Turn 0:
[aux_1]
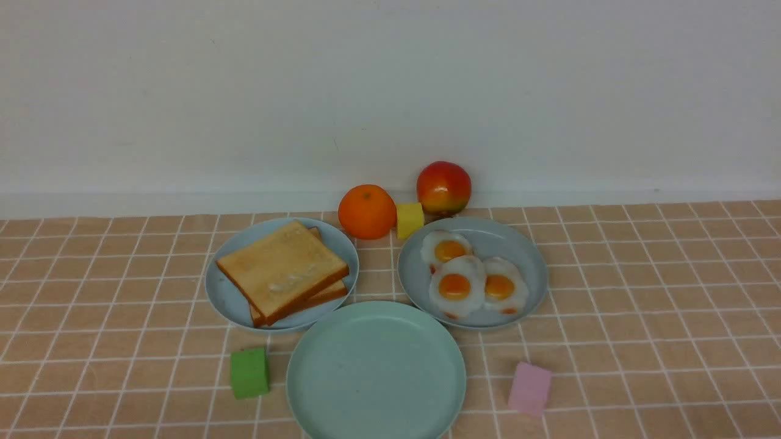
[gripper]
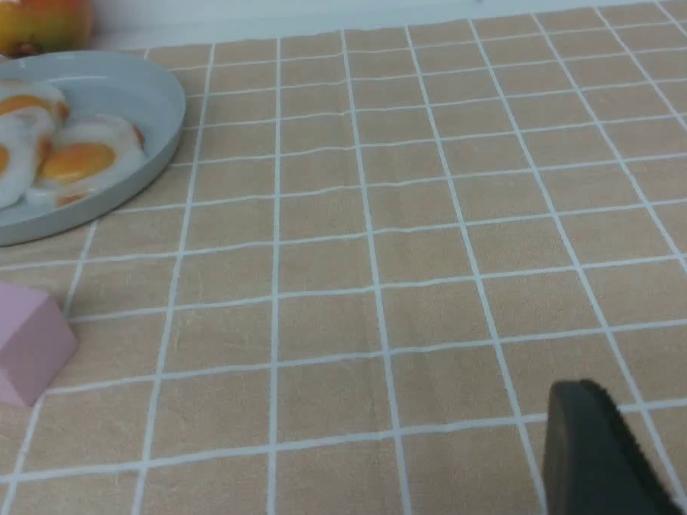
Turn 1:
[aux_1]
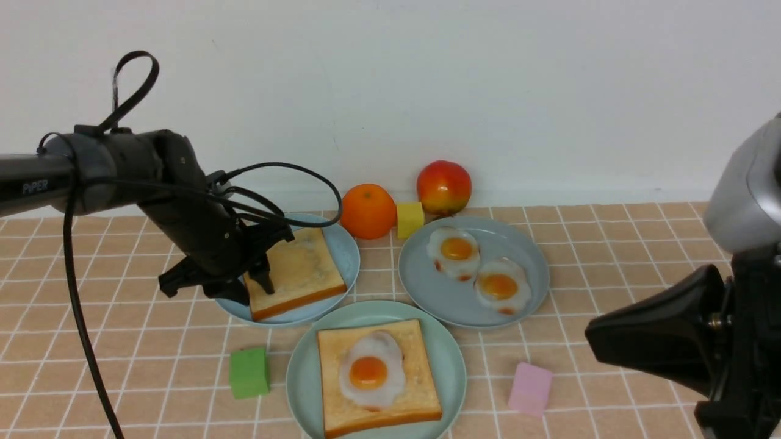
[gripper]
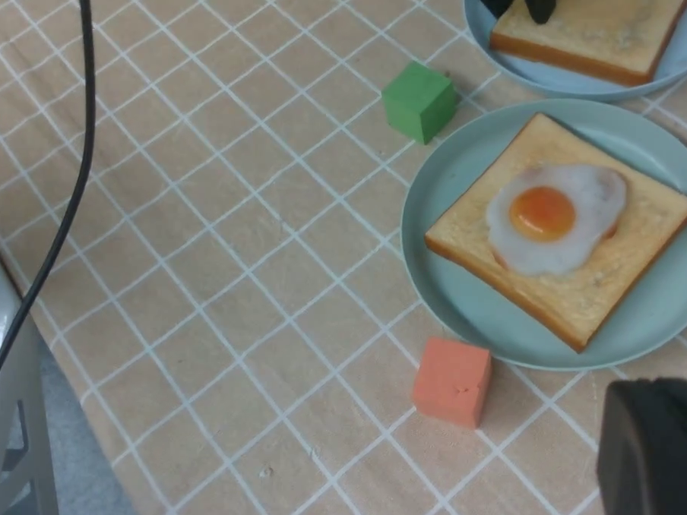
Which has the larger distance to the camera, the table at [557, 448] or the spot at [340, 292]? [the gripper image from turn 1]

The spot at [340, 292].

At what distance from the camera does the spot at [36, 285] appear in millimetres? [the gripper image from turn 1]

About 465 mm.

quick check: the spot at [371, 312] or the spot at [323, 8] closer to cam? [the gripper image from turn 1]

The spot at [371, 312].

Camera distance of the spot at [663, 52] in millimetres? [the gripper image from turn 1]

About 466 mm.

